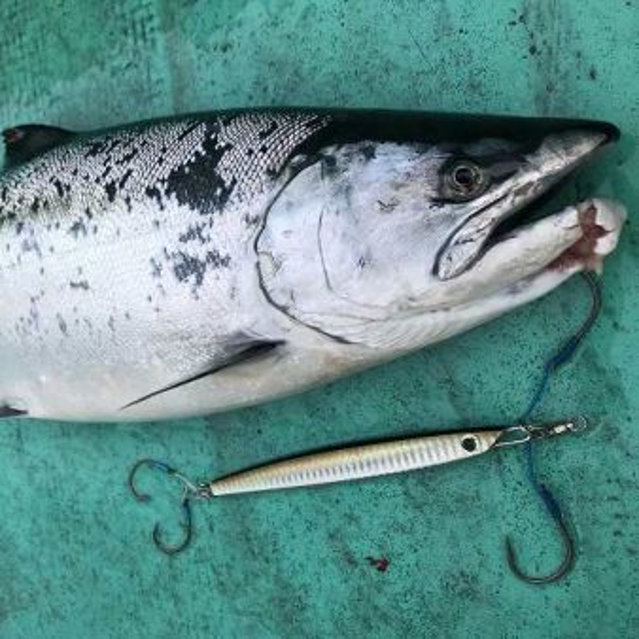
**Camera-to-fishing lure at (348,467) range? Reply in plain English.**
The camera is 88.0 cm from the fishing lure at (348,467).

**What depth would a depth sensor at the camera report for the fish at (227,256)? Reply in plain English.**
Estimated at 80.5 cm.

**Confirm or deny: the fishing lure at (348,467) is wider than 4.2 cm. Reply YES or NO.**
NO

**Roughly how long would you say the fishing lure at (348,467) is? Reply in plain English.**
About 29.3 cm, I think.

